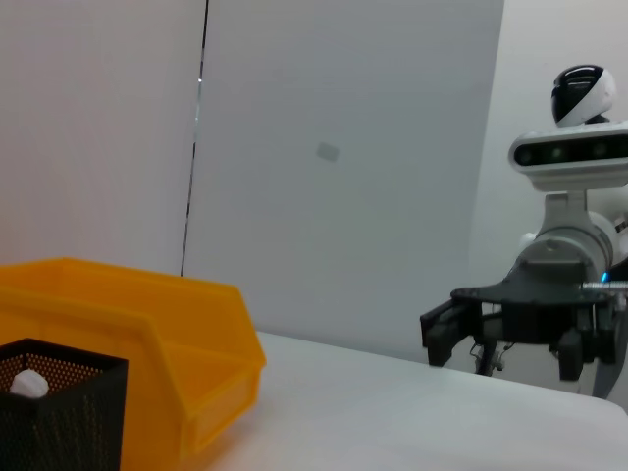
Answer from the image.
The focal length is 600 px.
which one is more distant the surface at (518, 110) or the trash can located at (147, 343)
surface at (518, 110)
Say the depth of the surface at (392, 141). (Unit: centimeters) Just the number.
78.1
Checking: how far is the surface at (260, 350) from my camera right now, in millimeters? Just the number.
506
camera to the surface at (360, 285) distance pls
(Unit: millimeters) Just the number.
806
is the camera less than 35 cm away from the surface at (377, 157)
nope
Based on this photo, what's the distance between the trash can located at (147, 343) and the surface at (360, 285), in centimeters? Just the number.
45.2
